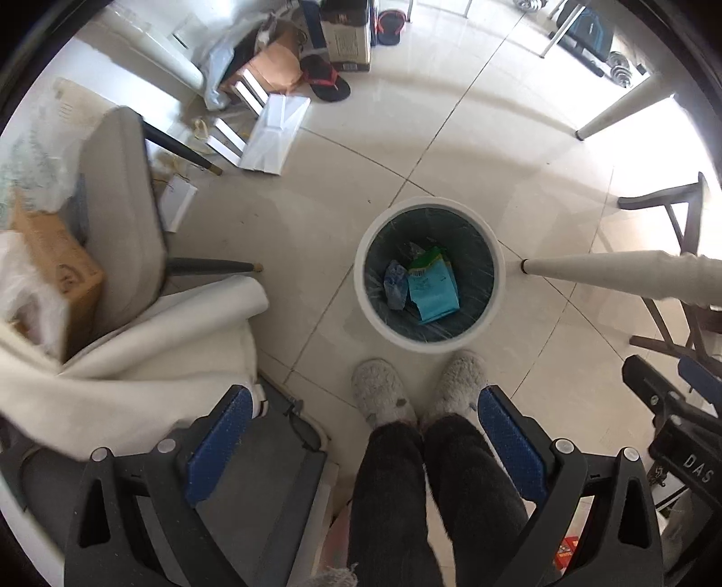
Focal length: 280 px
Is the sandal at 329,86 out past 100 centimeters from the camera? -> No.
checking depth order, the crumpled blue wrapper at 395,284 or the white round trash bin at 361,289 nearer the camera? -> The white round trash bin.
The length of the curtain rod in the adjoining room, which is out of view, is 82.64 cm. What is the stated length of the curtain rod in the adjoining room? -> The curtain rod is stated to be 82.64 cm long.
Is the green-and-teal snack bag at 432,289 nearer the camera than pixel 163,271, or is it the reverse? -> Pixel 163,271.
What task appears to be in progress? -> Disposing of or picking up rubbish
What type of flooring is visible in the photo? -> Light-coloured glossy tiles
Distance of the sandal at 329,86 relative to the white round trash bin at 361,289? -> ~64.4 centimeters.
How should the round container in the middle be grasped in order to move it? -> Grip its rim and keep it upright
